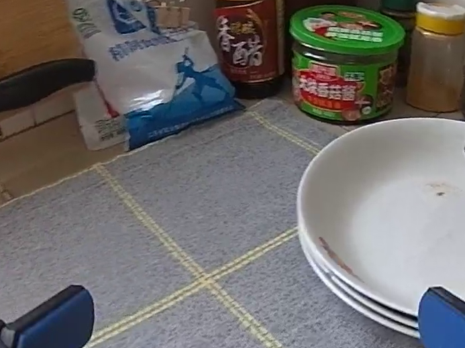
Would the left arm have the shorter reach to the green-lidded jar, if arms stood at the photo's left and right edges? Answer in JSON.
Answer:
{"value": "no"}
To tow the green-lidded jar toward the nearer side edge of the picture, do you pull it left? Answer in JSON.
Answer:
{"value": "no"}
